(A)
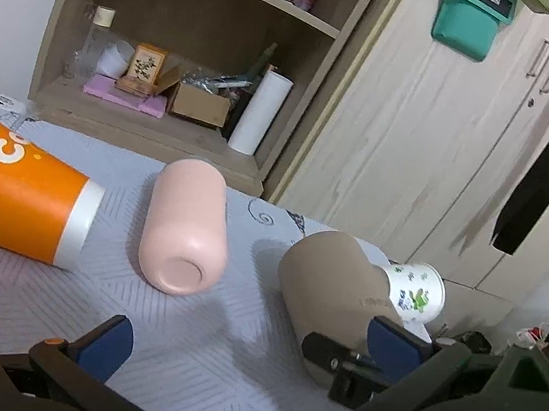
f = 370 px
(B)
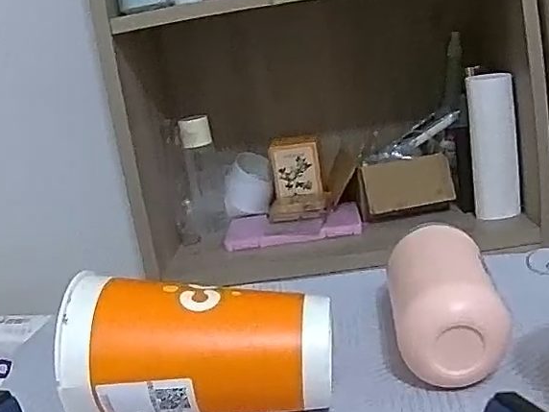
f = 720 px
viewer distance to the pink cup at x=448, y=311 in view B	34.7 cm
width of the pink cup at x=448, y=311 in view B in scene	5.8 cm
